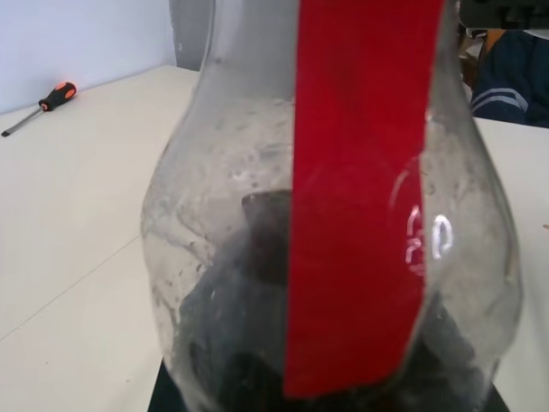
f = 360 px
Operator: What distance separates pixel x=445, y=381 from the camera? Roughly is fine.
Robot: 3 inches
Operator: depth from camera for pixel x=211, y=201
Roughly is fine.
Robot: 8 inches
Operator: How far off is pixel x=385, y=217 from whoever took this picture? Roughly is fine.
Robot: 4 inches
